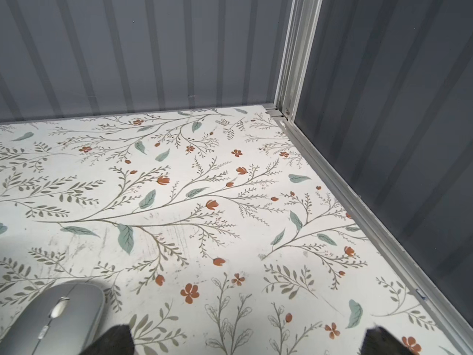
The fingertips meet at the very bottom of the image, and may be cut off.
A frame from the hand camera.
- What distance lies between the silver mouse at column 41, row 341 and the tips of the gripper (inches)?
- Approximately 6.6 inches.
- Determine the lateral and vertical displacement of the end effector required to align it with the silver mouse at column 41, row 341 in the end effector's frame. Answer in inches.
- Left by 5.7 inches, then down by 2.8 inches.
